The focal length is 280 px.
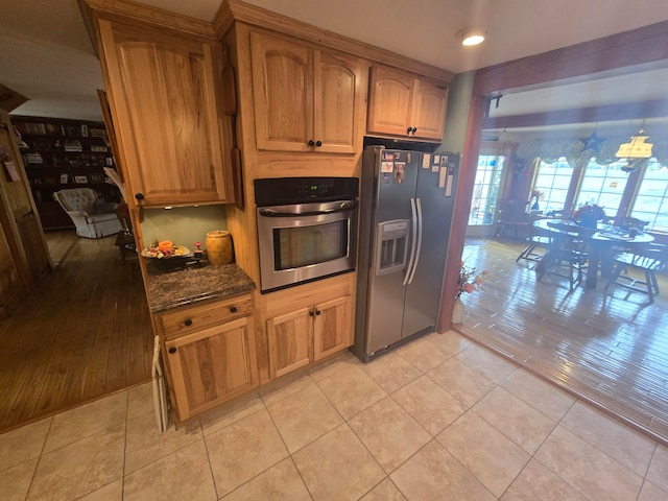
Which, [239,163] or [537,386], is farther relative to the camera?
[537,386]

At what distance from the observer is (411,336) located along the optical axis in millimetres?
2623

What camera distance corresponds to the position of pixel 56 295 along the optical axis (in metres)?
3.34

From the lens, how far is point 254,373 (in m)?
1.90

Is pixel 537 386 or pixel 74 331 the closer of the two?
pixel 537 386

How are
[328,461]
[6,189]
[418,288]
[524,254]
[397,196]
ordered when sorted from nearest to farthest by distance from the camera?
[328,461]
[397,196]
[418,288]
[6,189]
[524,254]

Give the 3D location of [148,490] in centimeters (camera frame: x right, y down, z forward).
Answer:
(-94, 122, 141)

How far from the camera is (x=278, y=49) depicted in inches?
58.6

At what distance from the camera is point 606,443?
5.59ft

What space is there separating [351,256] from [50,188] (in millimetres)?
7849

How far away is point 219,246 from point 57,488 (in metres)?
1.47

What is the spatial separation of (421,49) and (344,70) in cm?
53

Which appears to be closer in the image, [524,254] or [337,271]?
[337,271]

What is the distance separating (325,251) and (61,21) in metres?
2.04

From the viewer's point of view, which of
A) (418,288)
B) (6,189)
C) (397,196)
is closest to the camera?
(397,196)

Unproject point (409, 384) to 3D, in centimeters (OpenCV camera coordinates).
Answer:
(58, 103, 213)

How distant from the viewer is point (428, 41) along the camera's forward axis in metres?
1.67

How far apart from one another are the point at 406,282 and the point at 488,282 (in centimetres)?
249

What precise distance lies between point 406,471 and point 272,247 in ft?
4.82

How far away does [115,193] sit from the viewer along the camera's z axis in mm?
6914

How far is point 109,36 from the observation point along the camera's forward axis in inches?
50.8

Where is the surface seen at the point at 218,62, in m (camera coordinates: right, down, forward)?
(-0.65, -1.07, 1.57)

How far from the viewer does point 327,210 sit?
5.98 feet
